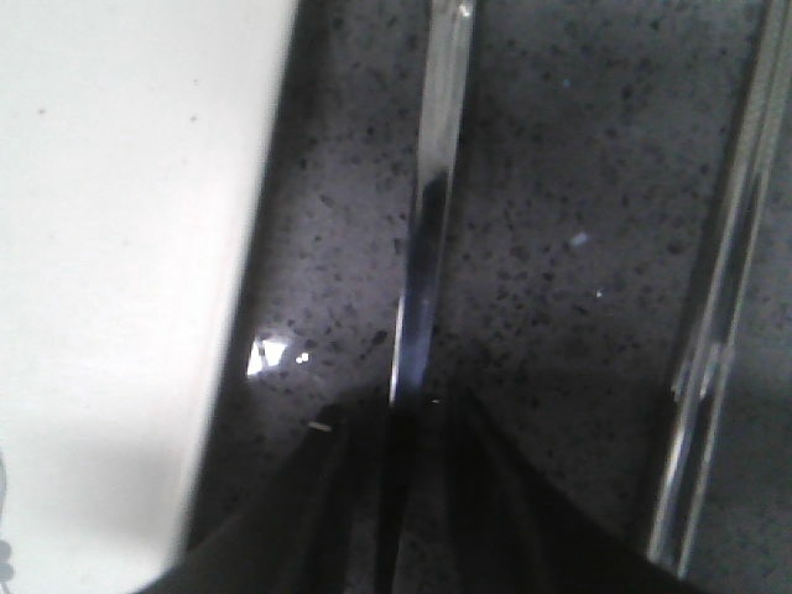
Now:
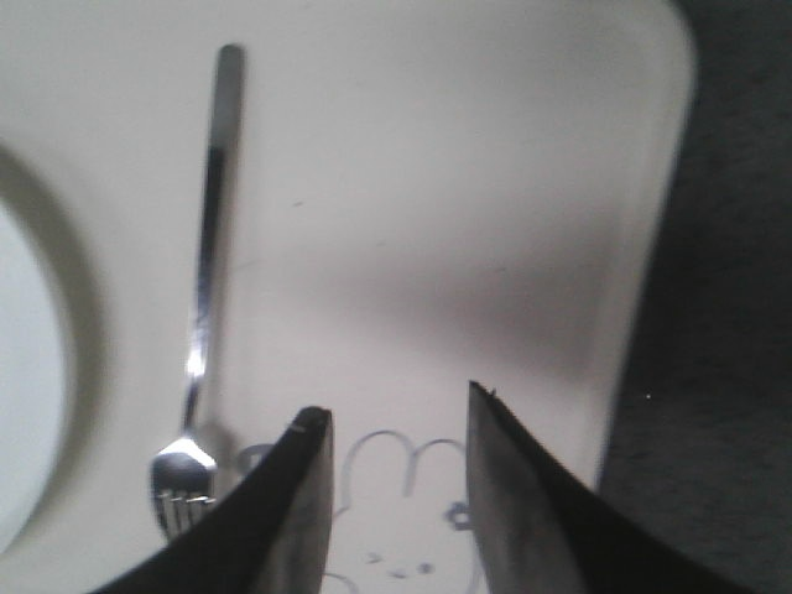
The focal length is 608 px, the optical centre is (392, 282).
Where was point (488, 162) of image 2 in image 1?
out of view
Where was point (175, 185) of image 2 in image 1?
out of view
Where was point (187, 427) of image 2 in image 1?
out of view
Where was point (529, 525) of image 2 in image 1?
on the gripper
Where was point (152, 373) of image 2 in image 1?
out of view
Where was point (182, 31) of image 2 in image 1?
out of view
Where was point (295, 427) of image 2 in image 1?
on the gripper
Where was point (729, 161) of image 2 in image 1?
out of view
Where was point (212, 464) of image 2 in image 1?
out of view
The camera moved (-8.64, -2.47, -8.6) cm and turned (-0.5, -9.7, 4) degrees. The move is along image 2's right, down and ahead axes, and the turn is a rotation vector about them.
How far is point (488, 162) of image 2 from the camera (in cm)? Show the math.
Match in image 1: out of view, so can't triangulate
Estimated depth ≈ 20.9 cm
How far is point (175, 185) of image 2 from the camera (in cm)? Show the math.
Match in image 1: out of view, so can't triangulate
Estimated depth ≈ 22.3 cm
